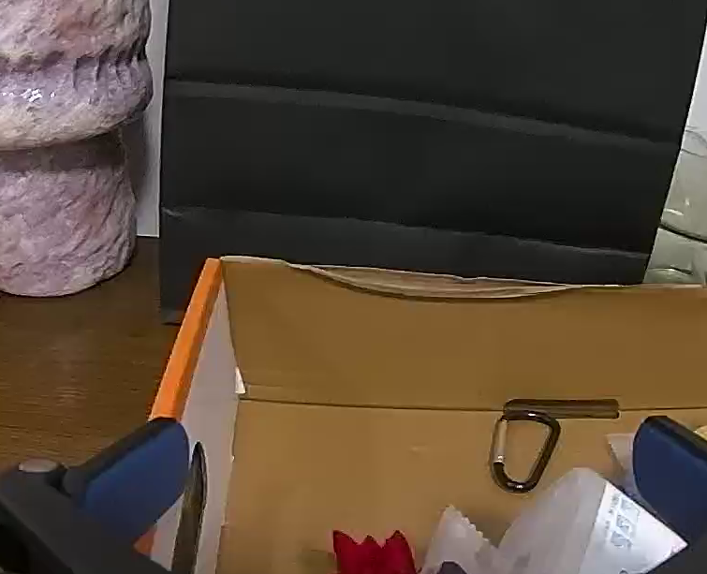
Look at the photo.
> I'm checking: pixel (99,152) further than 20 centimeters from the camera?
yep
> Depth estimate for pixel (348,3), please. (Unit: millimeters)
301 millimeters
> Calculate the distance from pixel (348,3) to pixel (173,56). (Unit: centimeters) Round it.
9 centimeters
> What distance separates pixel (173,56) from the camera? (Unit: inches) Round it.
12 inches
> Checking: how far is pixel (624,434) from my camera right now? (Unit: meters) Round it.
0.31 meters
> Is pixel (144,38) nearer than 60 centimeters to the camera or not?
yep
